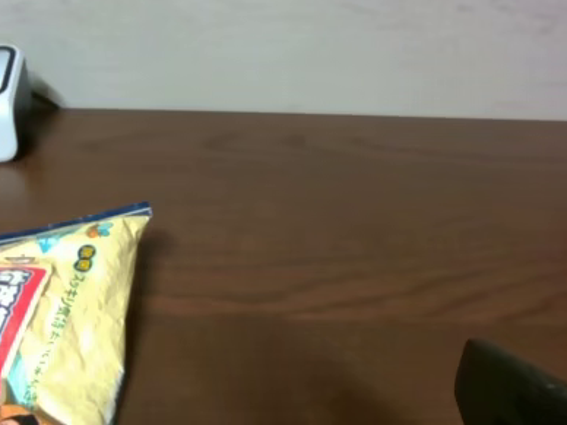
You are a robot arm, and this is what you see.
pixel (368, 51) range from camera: 572 millimeters.
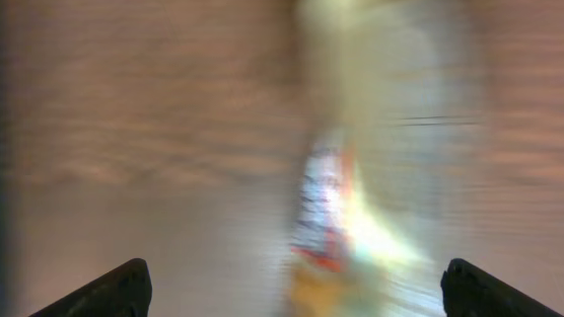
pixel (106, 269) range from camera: 257 millimeters.
